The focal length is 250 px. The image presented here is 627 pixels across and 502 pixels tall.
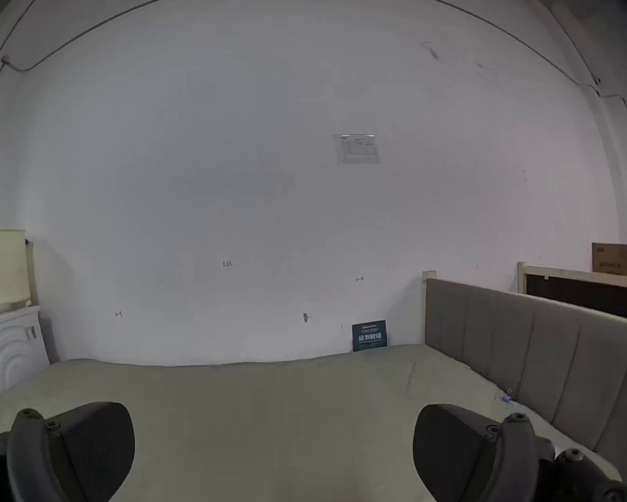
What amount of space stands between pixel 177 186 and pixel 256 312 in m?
0.723

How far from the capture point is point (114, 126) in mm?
1026

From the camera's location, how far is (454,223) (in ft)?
4.137

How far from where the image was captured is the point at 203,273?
42.57 inches

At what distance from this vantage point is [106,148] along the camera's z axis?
1.021 meters

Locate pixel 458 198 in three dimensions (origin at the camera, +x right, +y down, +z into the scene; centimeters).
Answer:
(81.5, -31.2, 127.0)

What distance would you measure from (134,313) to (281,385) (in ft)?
2.751

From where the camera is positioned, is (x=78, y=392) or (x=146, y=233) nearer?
(x=78, y=392)

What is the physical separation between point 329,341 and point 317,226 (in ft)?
1.780

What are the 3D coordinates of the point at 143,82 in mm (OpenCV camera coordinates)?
(-936, -1045, 1047)

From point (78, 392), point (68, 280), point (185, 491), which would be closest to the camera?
point (185, 491)

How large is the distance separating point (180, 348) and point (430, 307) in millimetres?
1216

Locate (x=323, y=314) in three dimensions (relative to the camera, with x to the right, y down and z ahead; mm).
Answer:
(49, 292, 1149)

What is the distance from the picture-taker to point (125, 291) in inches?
40.16

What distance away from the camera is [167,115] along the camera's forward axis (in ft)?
3.524

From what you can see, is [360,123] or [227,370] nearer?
[227,370]

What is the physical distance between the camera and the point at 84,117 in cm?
98.5

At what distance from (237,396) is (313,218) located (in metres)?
0.814

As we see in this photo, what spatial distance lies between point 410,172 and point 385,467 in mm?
1251

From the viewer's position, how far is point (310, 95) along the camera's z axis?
117.9 cm

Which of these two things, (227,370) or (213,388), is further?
(227,370)

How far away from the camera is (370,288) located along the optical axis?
118.4 cm

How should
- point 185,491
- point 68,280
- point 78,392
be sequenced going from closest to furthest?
point 185,491
point 78,392
point 68,280
